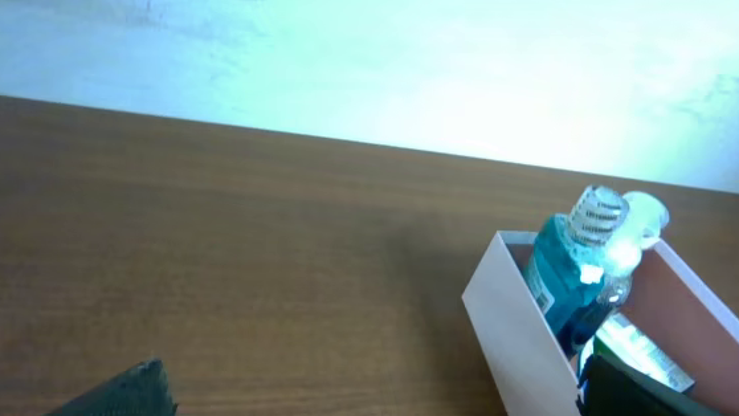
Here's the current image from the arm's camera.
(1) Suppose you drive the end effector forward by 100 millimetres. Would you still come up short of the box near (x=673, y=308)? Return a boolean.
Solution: true
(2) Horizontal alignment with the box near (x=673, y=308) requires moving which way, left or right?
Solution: right
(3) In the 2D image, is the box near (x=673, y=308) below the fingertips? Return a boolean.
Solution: false
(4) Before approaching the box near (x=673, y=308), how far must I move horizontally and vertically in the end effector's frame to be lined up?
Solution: right by 289 millimetres, down by 184 millimetres
